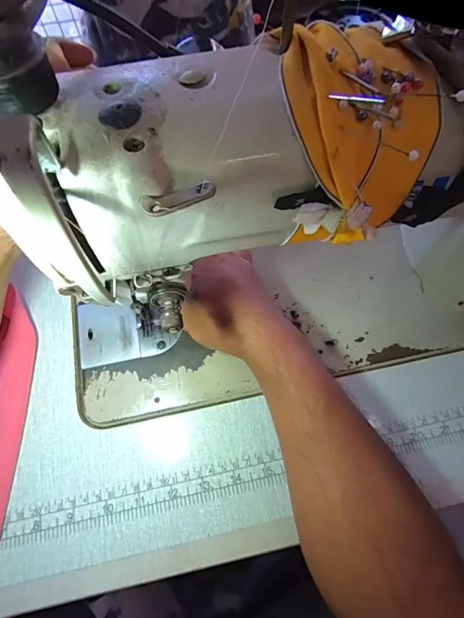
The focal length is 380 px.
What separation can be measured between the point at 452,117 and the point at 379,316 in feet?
0.714

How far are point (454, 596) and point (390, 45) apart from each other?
0.283 m

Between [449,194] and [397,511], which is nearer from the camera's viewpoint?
[449,194]

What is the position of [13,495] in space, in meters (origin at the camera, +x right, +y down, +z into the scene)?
(-0.171, 0.146, 0.297)

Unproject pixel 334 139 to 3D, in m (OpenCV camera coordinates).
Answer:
(0.042, -0.069, 0.155)

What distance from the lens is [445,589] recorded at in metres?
0.209

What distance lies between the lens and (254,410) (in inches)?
12.70

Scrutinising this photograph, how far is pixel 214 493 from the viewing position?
297 millimetres

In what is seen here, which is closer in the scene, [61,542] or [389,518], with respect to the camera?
[389,518]

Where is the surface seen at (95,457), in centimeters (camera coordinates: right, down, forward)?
(-11.1, 12.1, 30.9)

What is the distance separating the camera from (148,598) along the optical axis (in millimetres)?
850

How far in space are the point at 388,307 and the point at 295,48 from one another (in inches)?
9.95

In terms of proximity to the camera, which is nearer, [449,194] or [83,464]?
[449,194]

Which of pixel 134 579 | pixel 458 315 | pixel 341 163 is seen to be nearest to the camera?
pixel 341 163

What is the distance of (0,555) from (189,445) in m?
0.156

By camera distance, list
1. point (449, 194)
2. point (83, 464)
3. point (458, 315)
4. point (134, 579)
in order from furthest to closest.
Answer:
point (458, 315) → point (83, 464) → point (134, 579) → point (449, 194)

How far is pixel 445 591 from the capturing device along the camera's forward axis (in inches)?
8.19

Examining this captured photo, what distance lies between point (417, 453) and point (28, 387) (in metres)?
0.325

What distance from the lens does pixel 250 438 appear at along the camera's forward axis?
0.313 m

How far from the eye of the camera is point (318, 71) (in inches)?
6.19

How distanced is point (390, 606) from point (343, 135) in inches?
9.74

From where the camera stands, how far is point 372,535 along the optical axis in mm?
225

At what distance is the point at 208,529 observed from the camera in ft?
0.943
